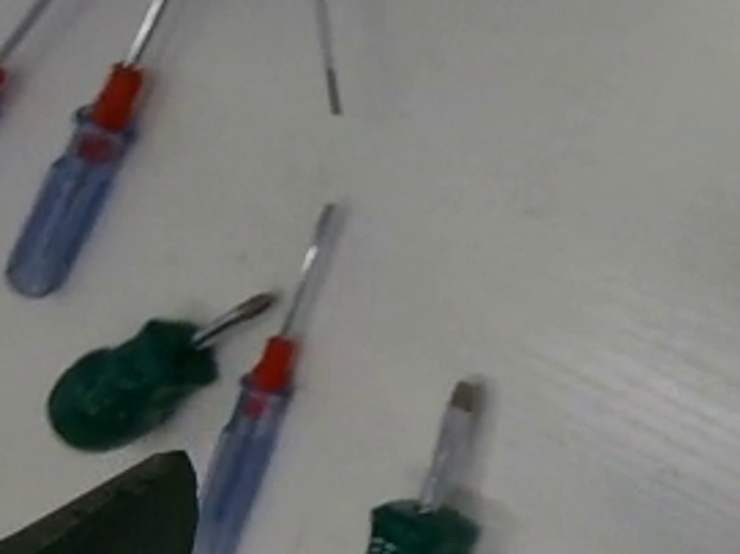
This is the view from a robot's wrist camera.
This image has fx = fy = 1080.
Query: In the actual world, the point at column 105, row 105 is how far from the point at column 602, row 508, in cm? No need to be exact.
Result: 22 centimetres.
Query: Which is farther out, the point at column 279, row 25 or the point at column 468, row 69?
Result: The point at column 279, row 25.
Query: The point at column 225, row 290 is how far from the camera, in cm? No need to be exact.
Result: 36 centimetres.
